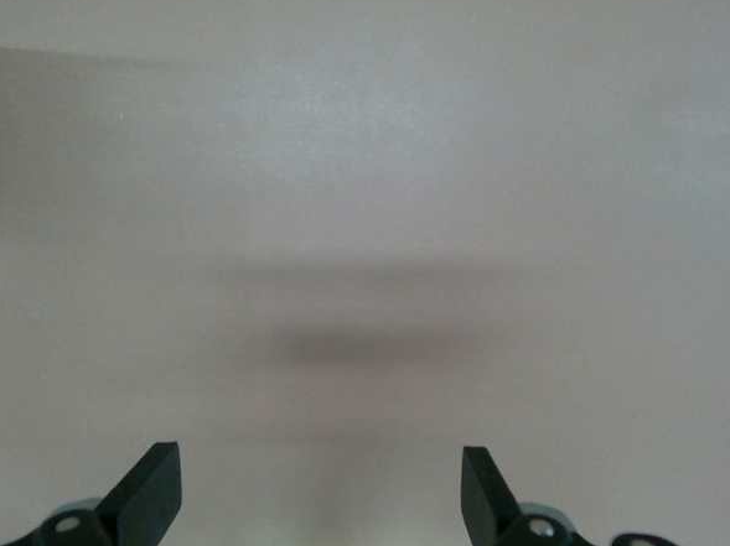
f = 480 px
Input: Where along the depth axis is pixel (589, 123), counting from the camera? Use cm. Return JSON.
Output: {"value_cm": 55.2}
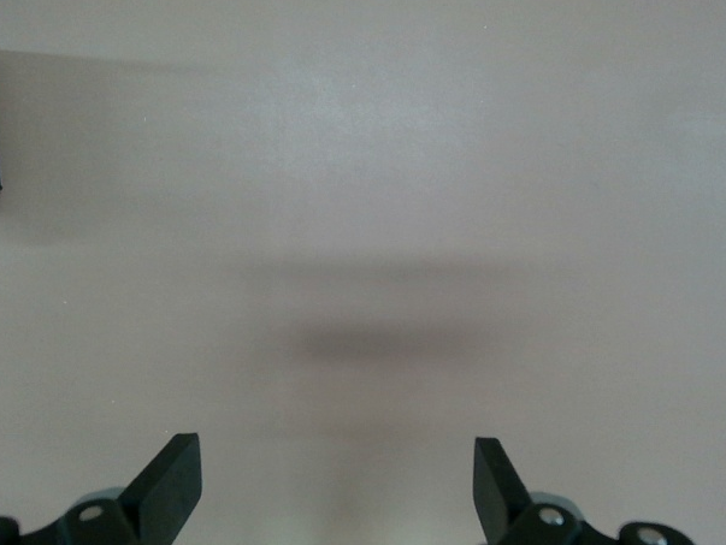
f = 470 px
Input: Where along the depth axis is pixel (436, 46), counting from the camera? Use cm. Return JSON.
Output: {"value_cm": 52.6}
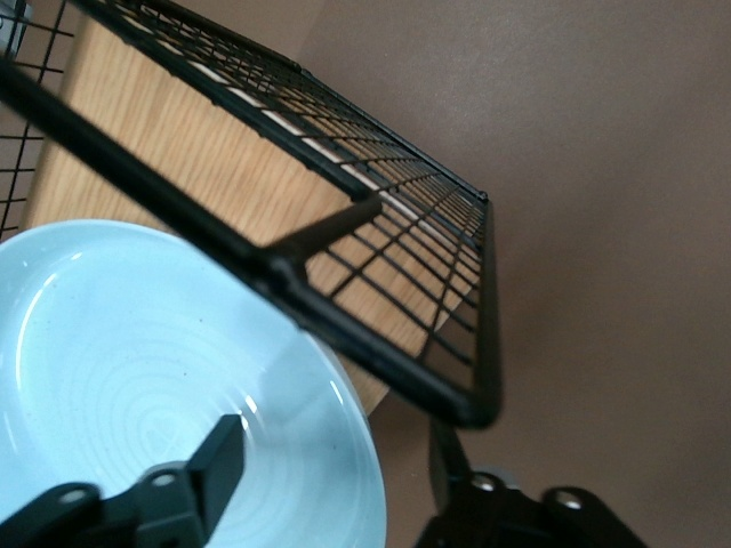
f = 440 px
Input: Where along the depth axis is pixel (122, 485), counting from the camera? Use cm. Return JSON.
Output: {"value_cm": 18.9}
